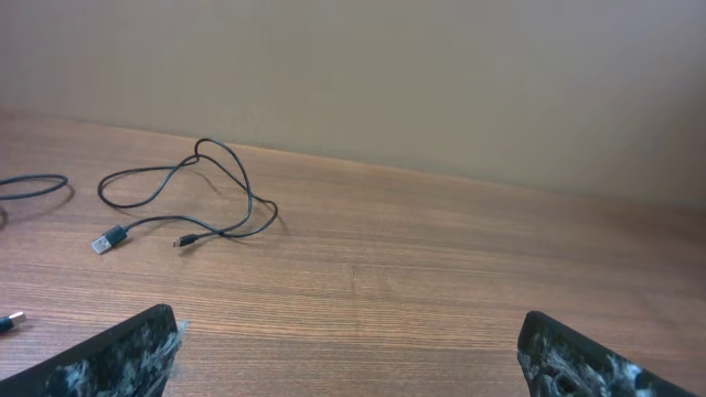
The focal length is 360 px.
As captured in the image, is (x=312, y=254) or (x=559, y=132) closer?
(x=312, y=254)

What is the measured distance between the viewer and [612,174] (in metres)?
0.718

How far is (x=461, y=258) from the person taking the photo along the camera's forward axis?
44.7 centimetres

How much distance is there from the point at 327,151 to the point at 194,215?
0.932 ft

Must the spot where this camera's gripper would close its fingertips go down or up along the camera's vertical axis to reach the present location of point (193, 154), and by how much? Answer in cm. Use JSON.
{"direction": "up", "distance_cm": 10.2}

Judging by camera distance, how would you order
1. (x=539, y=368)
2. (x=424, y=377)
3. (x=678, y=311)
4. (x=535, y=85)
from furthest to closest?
(x=535, y=85) > (x=678, y=311) > (x=424, y=377) > (x=539, y=368)

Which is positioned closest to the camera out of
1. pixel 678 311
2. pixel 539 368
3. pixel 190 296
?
pixel 539 368

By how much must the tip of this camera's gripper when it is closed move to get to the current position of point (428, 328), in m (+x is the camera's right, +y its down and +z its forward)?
(0.072, 0.088, 0.243)

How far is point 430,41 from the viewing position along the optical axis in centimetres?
56.0

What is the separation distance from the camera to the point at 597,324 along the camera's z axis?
0.390m

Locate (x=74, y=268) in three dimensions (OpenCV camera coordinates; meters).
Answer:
(-0.246, 0.061, 0.312)

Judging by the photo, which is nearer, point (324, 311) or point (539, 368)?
point (539, 368)

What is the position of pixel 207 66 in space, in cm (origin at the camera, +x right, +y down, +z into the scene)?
(-22.6, -20.6, 55.1)

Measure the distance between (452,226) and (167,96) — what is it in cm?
48.7

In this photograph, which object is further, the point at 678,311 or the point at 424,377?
the point at 678,311

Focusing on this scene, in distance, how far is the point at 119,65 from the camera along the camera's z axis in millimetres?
538

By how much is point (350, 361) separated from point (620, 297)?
1.221 ft

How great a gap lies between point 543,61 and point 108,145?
69.3cm

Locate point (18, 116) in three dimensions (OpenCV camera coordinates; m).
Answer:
(-0.505, -0.125, 0.533)

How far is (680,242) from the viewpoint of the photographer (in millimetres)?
626

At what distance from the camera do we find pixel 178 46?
1.749ft

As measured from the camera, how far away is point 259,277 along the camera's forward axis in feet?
1.149

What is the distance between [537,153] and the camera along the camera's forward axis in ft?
2.224

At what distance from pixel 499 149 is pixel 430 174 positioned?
5.48 inches

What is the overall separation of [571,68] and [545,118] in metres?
0.089

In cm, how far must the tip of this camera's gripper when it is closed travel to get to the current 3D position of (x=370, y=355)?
22.5

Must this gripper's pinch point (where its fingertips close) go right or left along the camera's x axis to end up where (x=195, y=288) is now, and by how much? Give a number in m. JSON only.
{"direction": "left", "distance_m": 0.141}
